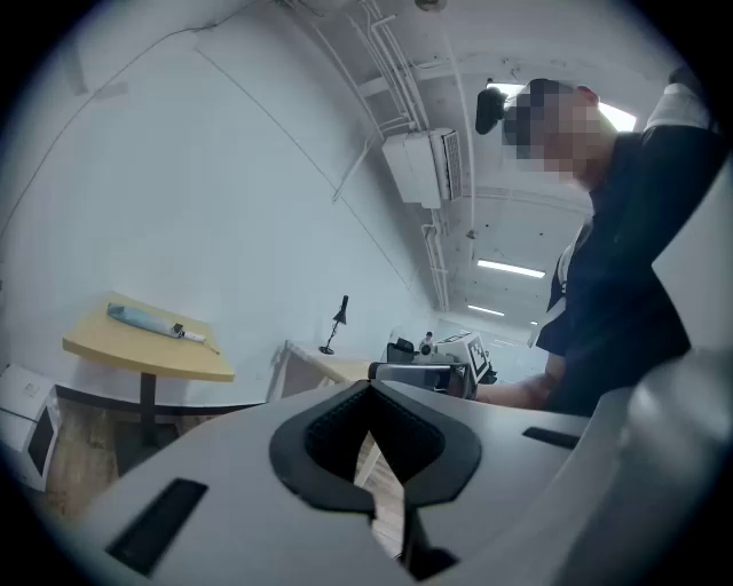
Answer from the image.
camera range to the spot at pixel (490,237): 316.0 cm
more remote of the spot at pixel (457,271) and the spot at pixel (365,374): the spot at pixel (457,271)
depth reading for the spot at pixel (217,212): 77.6 cm
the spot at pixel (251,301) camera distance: 109.2 cm
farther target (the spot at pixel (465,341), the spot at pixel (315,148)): the spot at pixel (315,148)
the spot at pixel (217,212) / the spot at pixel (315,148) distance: 94.8 cm
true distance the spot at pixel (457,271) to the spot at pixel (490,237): 209.4 cm
